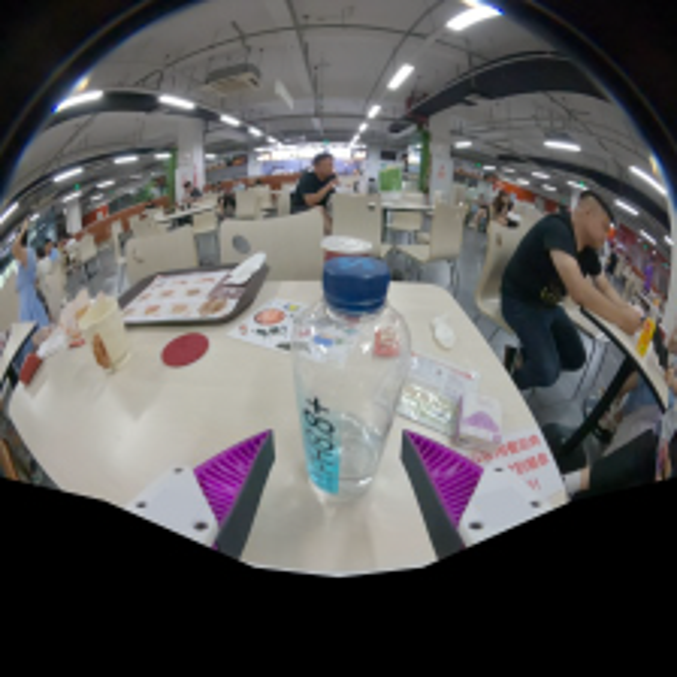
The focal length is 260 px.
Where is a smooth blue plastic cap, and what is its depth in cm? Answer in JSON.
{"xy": [358, 282], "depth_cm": 11.5}
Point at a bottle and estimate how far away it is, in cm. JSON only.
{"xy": [346, 370], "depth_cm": 12.2}
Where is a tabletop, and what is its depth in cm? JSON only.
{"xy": [182, 409], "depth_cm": 28.9}
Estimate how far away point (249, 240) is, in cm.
77.1
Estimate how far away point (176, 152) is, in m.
4.501
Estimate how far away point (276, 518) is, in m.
0.194
